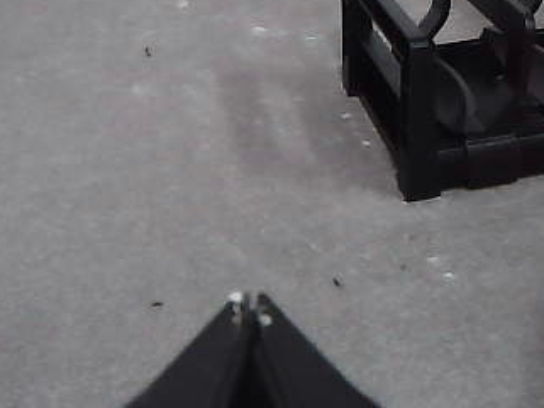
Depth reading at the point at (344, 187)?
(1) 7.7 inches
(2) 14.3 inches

(2)

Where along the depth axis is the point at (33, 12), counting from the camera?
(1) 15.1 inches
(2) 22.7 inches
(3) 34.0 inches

(2)

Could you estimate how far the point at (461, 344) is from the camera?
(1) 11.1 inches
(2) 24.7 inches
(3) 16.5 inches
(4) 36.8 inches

(1)

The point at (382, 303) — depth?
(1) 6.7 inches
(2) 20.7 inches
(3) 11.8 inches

(3)

